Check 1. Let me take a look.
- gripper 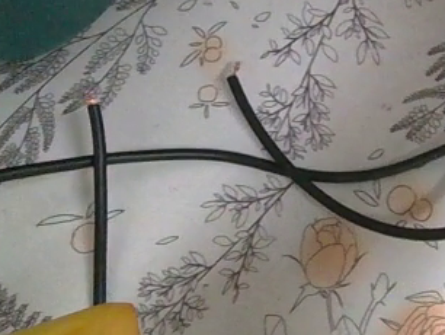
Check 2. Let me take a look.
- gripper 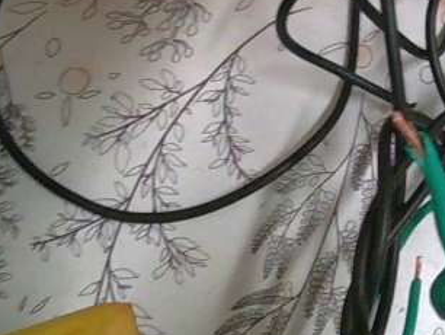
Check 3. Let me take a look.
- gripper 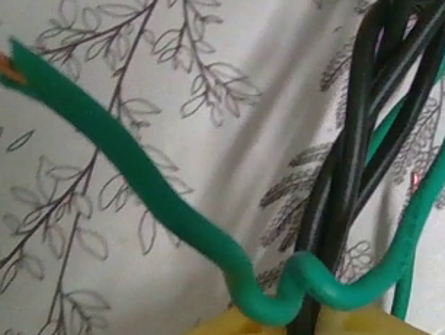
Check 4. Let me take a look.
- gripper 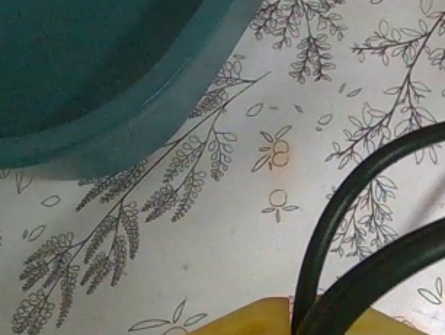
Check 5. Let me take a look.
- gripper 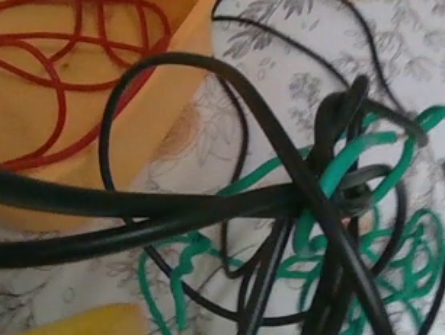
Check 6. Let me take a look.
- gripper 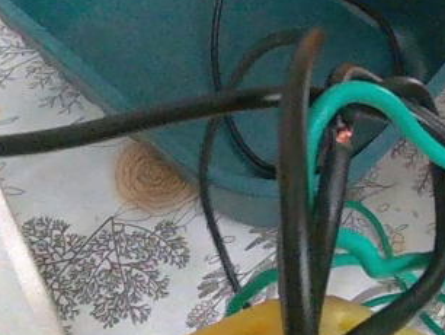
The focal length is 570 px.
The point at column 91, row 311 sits 24.0 cm from the camera.
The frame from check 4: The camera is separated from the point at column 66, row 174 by 16.7 cm.
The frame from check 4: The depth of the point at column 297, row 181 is 18.1 cm.
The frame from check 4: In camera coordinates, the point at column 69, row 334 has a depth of 17.6 cm.
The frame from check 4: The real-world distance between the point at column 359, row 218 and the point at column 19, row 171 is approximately 10.9 cm.
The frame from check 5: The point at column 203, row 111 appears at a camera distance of 29.2 cm.
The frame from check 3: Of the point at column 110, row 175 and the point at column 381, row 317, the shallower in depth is the point at column 381, row 317.
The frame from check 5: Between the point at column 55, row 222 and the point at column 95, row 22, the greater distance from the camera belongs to the point at column 95, row 22.
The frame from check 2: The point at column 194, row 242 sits 16.3 cm from the camera.
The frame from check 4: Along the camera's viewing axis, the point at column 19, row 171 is 18.9 cm out.
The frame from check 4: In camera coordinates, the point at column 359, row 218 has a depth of 17.7 cm.
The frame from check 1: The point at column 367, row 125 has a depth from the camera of 16.4 cm.
